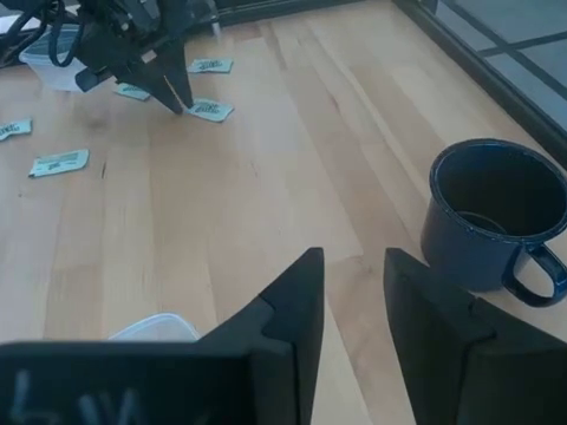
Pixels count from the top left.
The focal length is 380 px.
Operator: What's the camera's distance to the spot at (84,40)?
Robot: 41.9 cm
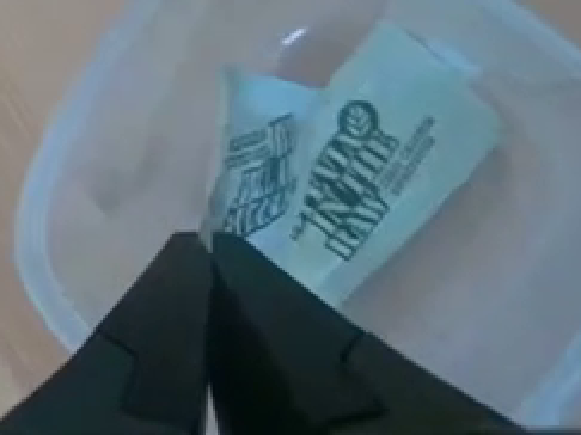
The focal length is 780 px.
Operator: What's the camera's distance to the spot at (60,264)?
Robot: 18.9 cm
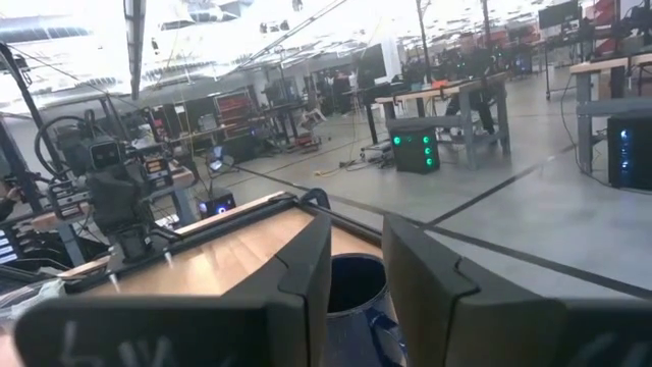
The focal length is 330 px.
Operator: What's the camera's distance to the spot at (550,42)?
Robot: 402.4 cm
